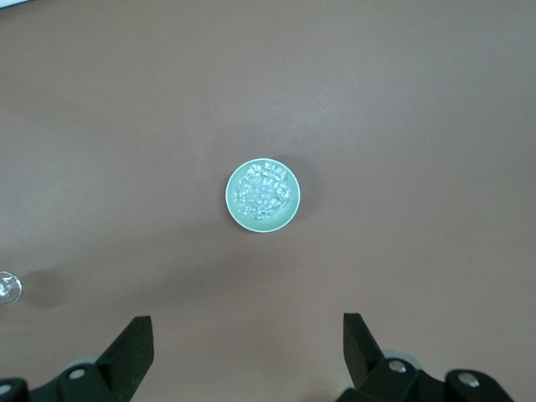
Prompt: whats the distance gripper tips -> the bowl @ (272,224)
(Unit: meters)
Response: 0.445 m

